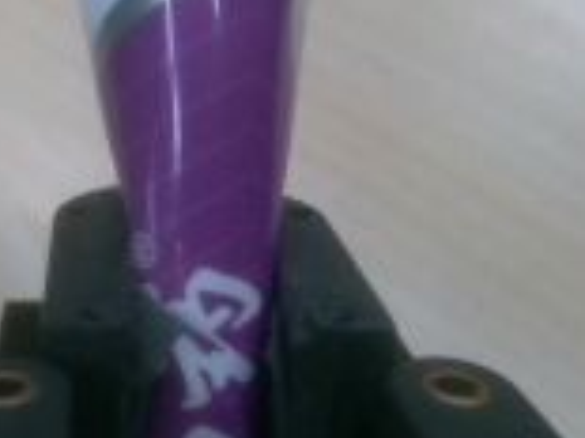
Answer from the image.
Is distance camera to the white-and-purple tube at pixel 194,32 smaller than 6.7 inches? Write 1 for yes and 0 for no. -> 1
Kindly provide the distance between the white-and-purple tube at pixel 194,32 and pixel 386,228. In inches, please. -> I get 6.7 inches.
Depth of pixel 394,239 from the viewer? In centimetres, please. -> Estimated at 24.4 centimetres.
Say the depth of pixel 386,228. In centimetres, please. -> 24.5 centimetres, roughly.
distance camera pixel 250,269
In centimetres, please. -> About 8.5 centimetres.
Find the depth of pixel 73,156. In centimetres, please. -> Its depth is about 25.1 centimetres.
